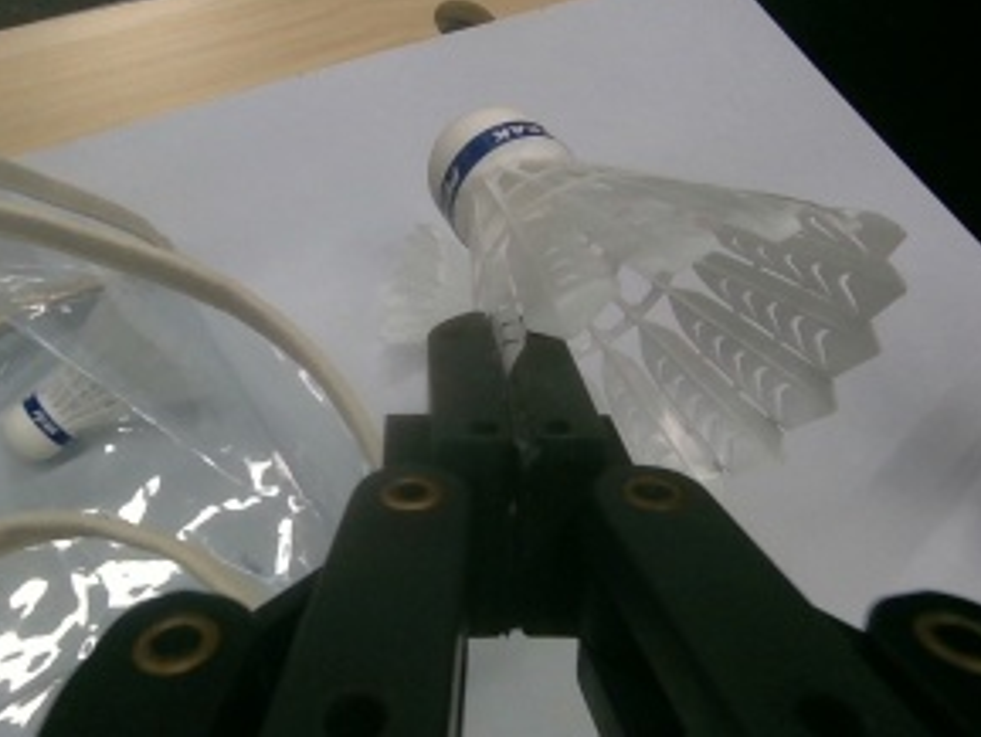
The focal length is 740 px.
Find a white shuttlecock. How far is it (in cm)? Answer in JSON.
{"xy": [69, 405], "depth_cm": 30.1}
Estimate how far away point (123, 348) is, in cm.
34.4
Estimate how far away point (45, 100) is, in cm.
40.7
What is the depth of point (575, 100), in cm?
49.6
